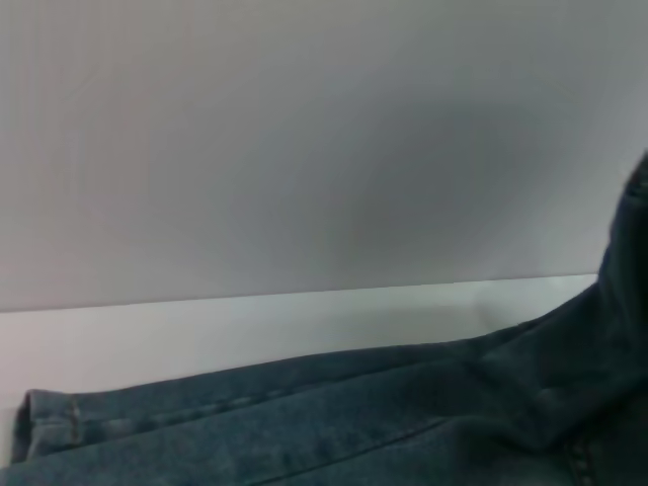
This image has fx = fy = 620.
Could you estimate how far the point at [454, 327] is from the camera, in m? Answer in JSON.
=> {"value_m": 0.385}
How far off is the point at [216, 54] from whoever took this picture, in m? Answer in JSON.
=> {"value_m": 0.273}
Does the point at [443, 120] appear closer to the camera than the point at [24, 367] in this picture? Answer in JSON.
=> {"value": false}
Okay, the point at [384, 377] versus the point at [435, 330]: which one's closer to the camera? Answer in JSON.
=> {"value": "point at [384, 377]"}
What's the z-distance of the point at [81, 368] from the camera, in m? Answer in JSON.
=> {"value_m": 0.292}
Judging from the image, how far is the point at [443, 120] from the point at [24, 367], in m? Answer in JSON.
=> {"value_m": 0.244}
Please give distance of the point at [435, 330] from the point at [384, 377]. Answer in m. Answer in JSON.
=> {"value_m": 0.075}
